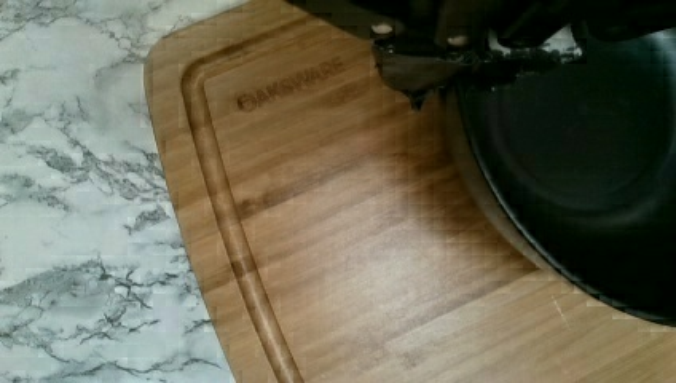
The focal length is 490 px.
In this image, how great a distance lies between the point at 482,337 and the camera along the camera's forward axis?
212 millimetres

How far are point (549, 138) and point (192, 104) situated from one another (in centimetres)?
15.4

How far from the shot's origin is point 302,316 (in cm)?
20.6

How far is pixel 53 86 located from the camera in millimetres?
222

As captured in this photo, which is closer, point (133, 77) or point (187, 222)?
point (187, 222)

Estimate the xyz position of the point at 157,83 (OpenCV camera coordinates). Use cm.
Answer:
(-7.9, -4.3, 20.6)

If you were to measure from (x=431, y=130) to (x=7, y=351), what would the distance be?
208mm

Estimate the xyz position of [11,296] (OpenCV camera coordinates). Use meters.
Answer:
(-0.146, 0.048, 0.214)

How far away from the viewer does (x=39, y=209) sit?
8.58 inches

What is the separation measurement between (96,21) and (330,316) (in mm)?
170

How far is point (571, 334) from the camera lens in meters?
0.216

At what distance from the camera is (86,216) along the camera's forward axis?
21.9cm

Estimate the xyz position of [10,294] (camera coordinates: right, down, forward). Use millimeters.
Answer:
(-146, 47, 214)

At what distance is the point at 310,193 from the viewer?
20.9cm

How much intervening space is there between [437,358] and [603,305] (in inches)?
3.08

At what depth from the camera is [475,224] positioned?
0.706ft

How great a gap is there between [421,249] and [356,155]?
0.049m

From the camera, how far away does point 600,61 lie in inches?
8.58

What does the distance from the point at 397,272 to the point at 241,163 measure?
0.265 feet
